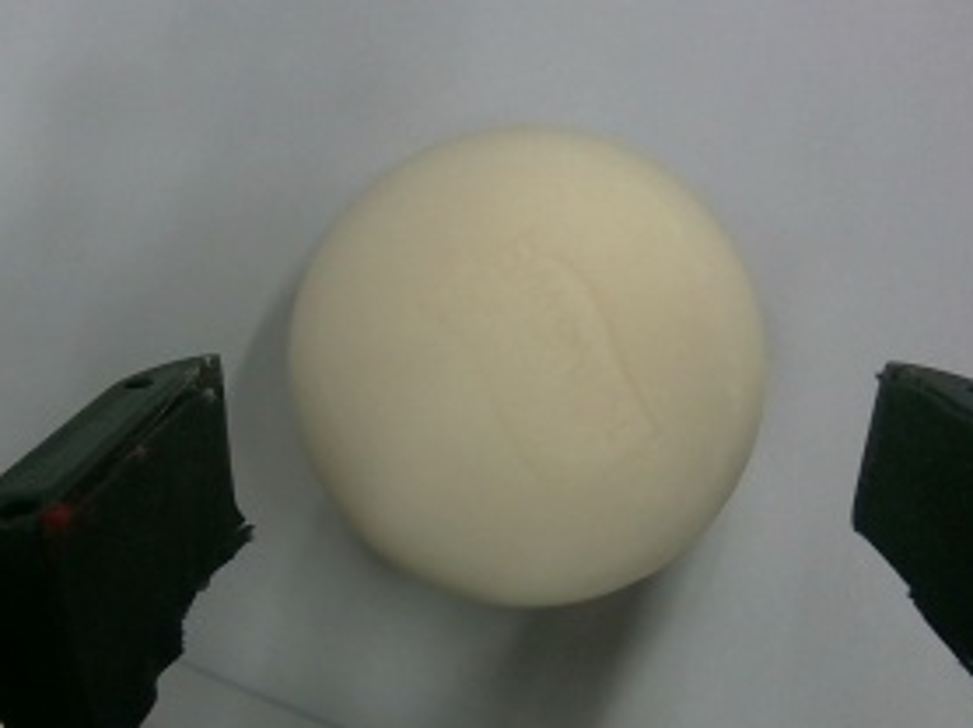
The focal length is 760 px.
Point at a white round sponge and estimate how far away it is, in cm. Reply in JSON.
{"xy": [530, 334], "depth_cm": 9.7}
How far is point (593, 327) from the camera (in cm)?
9.8
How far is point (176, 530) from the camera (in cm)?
8.3
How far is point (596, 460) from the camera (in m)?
0.097
